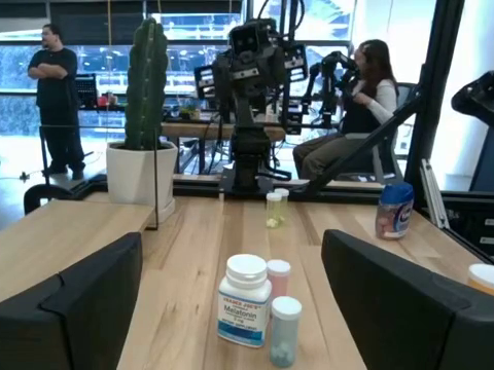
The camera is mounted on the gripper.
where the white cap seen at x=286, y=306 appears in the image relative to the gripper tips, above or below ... below
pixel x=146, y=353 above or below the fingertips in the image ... below
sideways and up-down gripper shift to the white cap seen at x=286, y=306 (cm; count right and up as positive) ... +6.5, -14.6
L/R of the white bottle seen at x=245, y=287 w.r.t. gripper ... right
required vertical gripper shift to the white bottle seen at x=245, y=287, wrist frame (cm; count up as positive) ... -13.9
